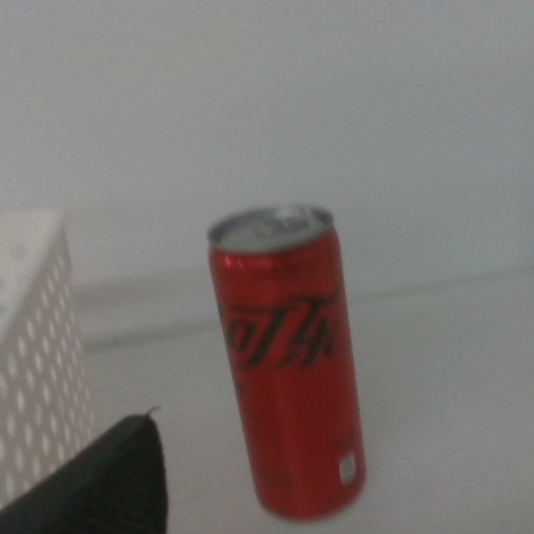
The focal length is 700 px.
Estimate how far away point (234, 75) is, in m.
0.483
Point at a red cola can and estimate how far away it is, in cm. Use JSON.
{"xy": [291, 366], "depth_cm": 30.0}
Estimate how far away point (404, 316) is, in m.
0.542
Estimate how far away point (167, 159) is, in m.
0.498
